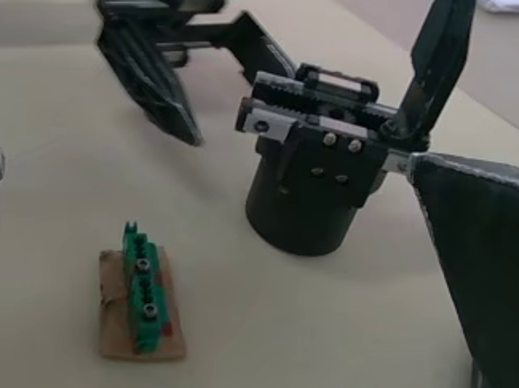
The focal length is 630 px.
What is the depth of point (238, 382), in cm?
21.0
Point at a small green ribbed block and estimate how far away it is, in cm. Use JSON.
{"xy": [142, 277], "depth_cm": 22.3}
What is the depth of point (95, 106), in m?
0.335
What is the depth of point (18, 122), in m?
0.310
